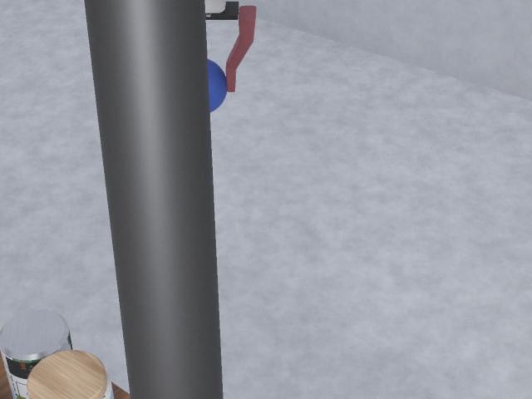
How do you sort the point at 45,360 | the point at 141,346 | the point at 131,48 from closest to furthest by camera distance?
1. the point at 131,48
2. the point at 141,346
3. the point at 45,360

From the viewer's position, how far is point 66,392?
89.1cm

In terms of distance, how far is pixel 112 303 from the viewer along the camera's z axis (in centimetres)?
244.5

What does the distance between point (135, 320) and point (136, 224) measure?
0.187 ft

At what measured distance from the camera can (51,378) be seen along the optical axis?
90.5 centimetres

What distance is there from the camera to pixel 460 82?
3.304 metres

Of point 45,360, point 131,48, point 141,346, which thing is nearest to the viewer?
point 131,48

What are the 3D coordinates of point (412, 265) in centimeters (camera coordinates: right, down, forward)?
(40.4, 18.2, 255.5)

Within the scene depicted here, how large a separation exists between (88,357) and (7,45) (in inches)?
111.39

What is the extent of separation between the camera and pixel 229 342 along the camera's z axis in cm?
233.5

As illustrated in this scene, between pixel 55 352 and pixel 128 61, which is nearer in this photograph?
pixel 128 61

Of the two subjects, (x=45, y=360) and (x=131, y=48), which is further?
(x=45, y=360)

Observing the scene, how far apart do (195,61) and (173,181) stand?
5.4 cm

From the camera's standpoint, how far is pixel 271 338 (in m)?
2.345

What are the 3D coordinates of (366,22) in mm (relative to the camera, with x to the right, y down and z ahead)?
(372, -651, 3418)

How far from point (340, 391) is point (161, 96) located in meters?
1.913

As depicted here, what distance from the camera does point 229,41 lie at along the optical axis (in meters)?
3.545

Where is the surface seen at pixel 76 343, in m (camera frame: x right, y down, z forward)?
(-0.478, 0.363, 2.335)

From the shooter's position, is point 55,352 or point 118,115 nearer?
point 118,115

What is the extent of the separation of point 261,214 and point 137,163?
2340mm

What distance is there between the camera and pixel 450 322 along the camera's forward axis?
2.387 m

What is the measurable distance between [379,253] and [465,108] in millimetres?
827

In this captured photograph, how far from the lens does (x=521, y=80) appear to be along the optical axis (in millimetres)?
3186
